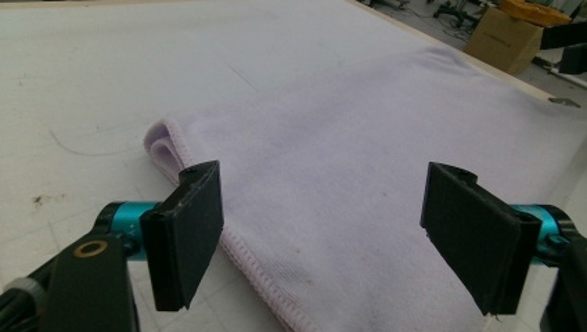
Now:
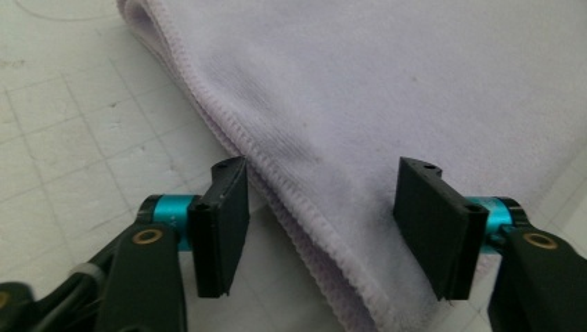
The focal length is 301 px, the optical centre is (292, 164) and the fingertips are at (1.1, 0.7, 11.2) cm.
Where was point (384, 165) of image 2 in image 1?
[370, 270]
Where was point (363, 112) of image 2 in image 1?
[348, 227]
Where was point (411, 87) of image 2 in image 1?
[383, 202]
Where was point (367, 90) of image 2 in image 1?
[349, 207]
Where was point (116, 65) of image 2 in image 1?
[142, 193]
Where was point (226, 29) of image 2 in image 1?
[234, 163]
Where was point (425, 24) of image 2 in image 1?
[391, 143]
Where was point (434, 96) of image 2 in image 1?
[401, 207]
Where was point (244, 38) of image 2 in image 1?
[249, 172]
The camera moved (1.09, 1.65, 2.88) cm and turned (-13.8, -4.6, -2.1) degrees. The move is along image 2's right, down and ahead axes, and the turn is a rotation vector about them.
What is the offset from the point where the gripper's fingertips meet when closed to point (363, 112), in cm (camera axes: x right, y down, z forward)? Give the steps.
In image 1: (348, 227)
Lens distortion: small
With the camera's turn undone = (348, 227) rotated by (13.8, 4.6, 2.1) degrees = (371, 156)
Parallax in y = 156 - 112 = 44 px
Pixels from centre = 156 - 164 = -8 px
Depth = (focal length * move down - pixels from centre * move ahead) / parallax = (301 * 1.65 - (-8) * 2.88) / 44 = (496.65 - (-23.04)) / 44 = 519.69 / 44 = 11.8 cm
Right of the camera = (x - centre x) * depth / focal length = (363 - 292) * 11.8 / 301 = 2.8 cm
Down from the camera = (y - centre y) * depth / focal length = (112 - 164) * 11.8 / 301 = -2.0 cm
From the fingertips = (right, down, depth) - fingertips = (2.8, -2.0, 11.8) - (1.1, 0.7, 11.2) = (1.7, -2.7, 0.6) cm
Between the fingers? no
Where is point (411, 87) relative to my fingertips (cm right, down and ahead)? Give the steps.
In image 1: (383, 202)
Lens distortion: small
With the camera's turn undone = (383, 202) rotated by (13.8, 4.6, 2.1) degrees = (410, 133)
Parallax in y = 133 - 87 = 46 px
Pixels from centre = 133 - 164 = -31 px
Depth = (focal length * move down - pixels from centre * move ahead) / parallax = (301 * 1.65 - (-31) * 2.88) / 46 = (496.65 - (-89.28)) / 46 = 585.93 / 46 = 12.7 cm
Right of the camera = (x - centre x) * depth / focal length = (411 - 292) * 12.7 / 301 = 5.0 cm
Down from the camera = (y - centre y) * depth / focal length = (87 - 164) * 12.7 / 301 = -3.2 cm
From the fingertips = (right, down, depth) - fingertips = (5.0, -3.2, 12.7) - (1.1, 0.7, 11.2) = (3.9, -3.9, 1.5) cm
Between the fingers? no
